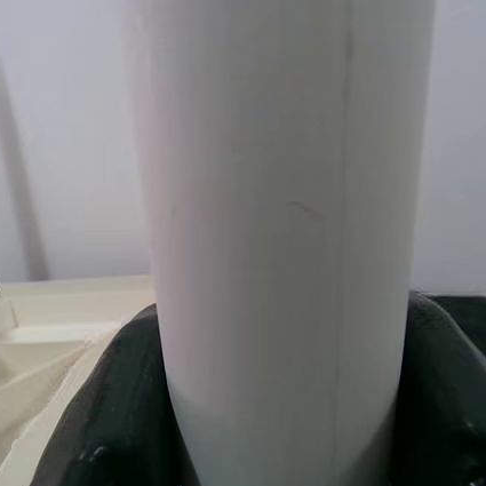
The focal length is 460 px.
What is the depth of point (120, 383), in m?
0.06
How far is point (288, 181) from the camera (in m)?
0.05
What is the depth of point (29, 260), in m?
0.65
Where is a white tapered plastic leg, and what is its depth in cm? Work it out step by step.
Pixel: (293, 328)
Edge pixels: (154, 274), (407, 274)
Apparent size = 407 - 154 = 253 px
True size: about 3.3 cm
Distance from the camera = focal length * true size / apparent size = 460 * 3.3 / 253 = 6.0 cm
